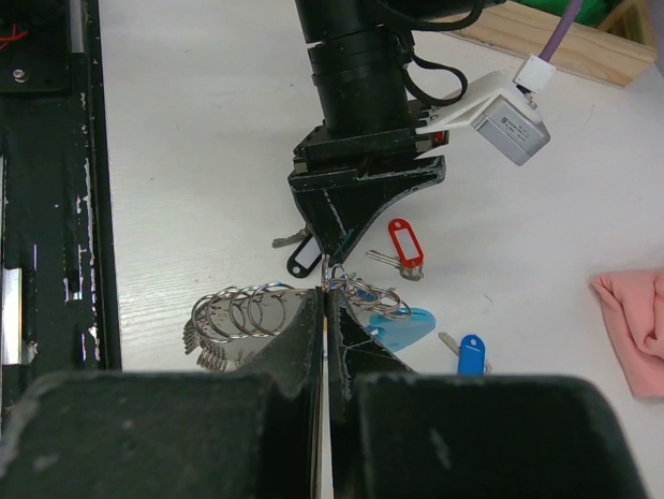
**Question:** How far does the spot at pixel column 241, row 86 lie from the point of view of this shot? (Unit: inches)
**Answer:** Roughly 16.1 inches

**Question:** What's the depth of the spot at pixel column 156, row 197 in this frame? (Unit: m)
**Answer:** Roughly 0.347 meters

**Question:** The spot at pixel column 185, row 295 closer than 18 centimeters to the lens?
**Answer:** No

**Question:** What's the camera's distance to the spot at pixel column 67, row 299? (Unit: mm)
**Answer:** Roughly 301 millimeters

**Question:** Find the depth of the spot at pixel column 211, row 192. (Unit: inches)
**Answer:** Roughly 14.2 inches

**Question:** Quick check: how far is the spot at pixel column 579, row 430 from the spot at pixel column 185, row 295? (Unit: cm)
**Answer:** Roughly 32.0 centimeters

